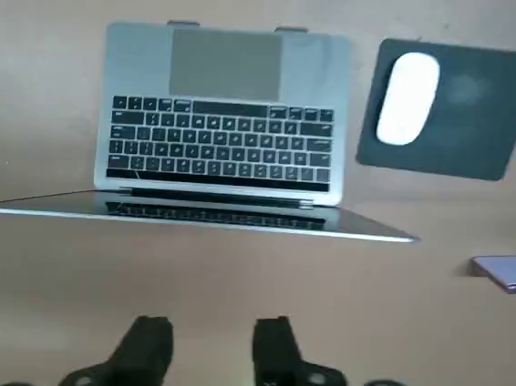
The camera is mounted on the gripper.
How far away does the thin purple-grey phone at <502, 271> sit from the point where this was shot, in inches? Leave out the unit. 19.5
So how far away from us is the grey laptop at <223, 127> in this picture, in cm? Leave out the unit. 44.4
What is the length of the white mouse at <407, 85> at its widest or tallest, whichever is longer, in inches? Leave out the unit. 4.7
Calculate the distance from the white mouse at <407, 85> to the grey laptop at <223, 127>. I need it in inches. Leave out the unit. 9.6
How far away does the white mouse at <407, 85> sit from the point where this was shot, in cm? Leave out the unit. 45.2
